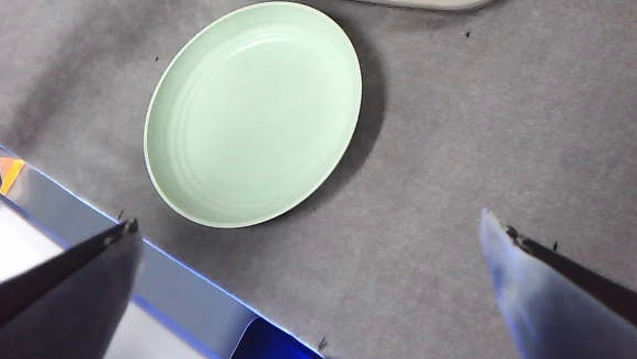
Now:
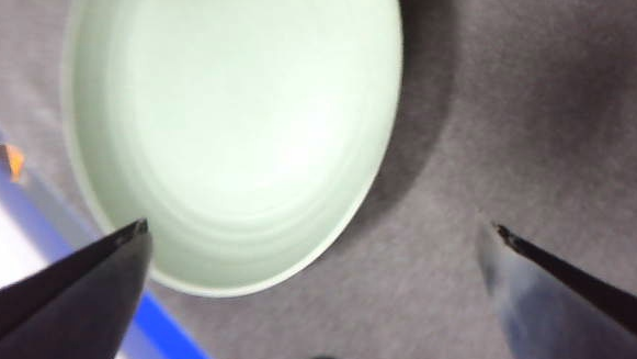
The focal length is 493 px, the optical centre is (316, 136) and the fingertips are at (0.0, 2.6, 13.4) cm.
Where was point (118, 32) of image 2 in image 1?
[182, 100]
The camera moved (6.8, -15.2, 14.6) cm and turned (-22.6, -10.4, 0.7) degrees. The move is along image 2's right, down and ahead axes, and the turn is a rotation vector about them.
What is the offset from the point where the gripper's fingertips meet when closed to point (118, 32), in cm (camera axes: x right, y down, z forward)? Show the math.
Match in image 1: (182, 100)
Lens distortion: small
Without the rotation = (182, 100) rotated by (22.6, 10.4, -0.7) degrees = (264, -107)
Shift in x = 264 − 118 = 146 px
Pixels from centre = 264 − 316 = -52 px
Depth = (focal length × move right − pixels from centre × move ahead) ÷ shift = (493 × 6.8 − (-52) × 14.6) ÷ 146 = (3352.4 − (-759.2)) ÷ 146 = 4111.6 ÷ 146 = 28.2 cm
Right of the camera = (x − centre x) × depth ÷ focal length = (118 − 316) × 28.2 ÷ 493 = -11.3 cm
Down from the camera = (y − centre y) × depth ÷ focal length = (32 − 136) × 28.2 ÷ 493 = -5.9 cm
From the fingertips = (right, down, depth) − fingertips = (-11.3, -5.9, 28.2) − (0.0, 2.6, 13.4) = (-11.3, -8.5, 14.8) cm
Between the fingers? no
